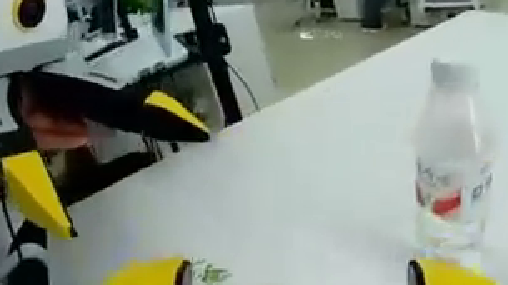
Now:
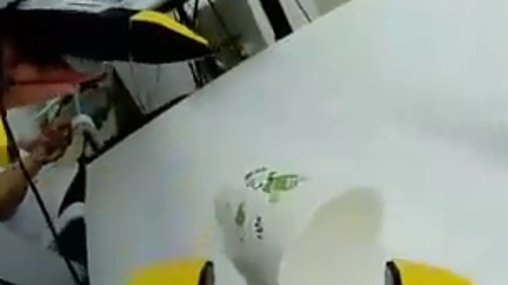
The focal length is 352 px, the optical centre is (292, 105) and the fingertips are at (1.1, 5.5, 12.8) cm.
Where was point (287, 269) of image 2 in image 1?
out of view
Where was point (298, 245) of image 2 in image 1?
out of view
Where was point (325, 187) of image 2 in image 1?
[245, 283]
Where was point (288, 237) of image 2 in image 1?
out of view
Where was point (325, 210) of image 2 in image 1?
out of view
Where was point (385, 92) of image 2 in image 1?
[308, 198]
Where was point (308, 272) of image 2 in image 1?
out of view
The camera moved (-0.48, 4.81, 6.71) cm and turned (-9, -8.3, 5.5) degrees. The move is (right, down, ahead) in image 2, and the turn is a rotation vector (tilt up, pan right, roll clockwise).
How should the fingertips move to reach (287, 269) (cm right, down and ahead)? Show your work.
In image 1: out of view, so can't triangulate
Depth by eye: about 14.5 cm
Right of the camera: about -0.2 cm
Down from the camera: about 7.3 cm
Offset = (right, down, depth) - fingertips = (-0.2, 7.3, 14.5) - (1.1, 5.5, 12.8) = (-1.3, 1.8, 1.7) cm
Between the fingers? no
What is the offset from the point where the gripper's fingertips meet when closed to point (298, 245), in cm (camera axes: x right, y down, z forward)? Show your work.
In image 1: out of view, so can't triangulate
Depth by eye: about 14.7 cm
Right of the camera: about 0.3 cm
Down from the camera: about 6.2 cm
Offset = (right, down, depth) - fingertips = (0.3, 6.2, 14.7) - (1.1, 5.5, 12.8) = (-0.8, 0.7, 1.9) cm
Between the fingers? no
